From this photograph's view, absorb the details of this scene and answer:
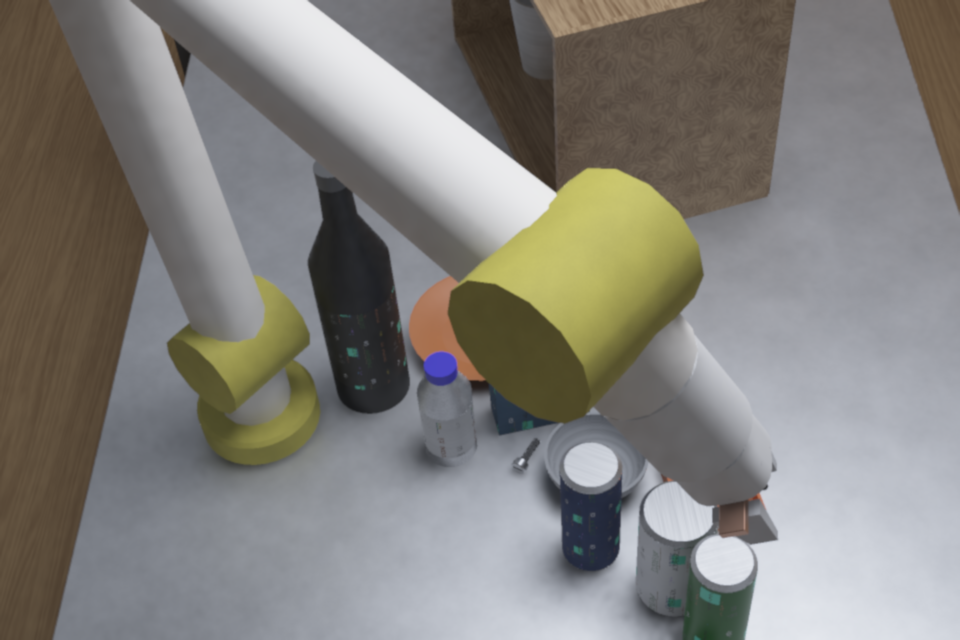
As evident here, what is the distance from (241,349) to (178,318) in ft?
0.849

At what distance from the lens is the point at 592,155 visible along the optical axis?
4.521 feet

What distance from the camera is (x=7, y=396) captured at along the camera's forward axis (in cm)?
258.9

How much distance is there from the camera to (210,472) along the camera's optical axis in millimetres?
1305

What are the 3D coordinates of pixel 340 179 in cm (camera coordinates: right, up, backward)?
(-7.9, 7.9, -75.1)

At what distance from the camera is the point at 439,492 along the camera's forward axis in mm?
1272

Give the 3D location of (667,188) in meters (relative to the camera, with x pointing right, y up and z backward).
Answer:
(0.204, 0.143, -1.448)

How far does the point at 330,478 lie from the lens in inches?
50.82

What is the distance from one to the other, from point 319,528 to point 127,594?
0.184m

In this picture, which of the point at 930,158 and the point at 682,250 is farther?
the point at 930,158

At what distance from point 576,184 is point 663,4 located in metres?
0.649

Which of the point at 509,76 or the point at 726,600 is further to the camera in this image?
the point at 509,76

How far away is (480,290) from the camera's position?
0.646m

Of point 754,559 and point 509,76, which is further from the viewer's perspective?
point 509,76

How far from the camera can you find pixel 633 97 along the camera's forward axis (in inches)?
52.63

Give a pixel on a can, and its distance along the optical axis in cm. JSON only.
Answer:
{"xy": [668, 546], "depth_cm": 108.3}

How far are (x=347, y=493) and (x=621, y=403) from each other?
624 millimetres

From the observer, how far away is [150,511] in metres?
1.279
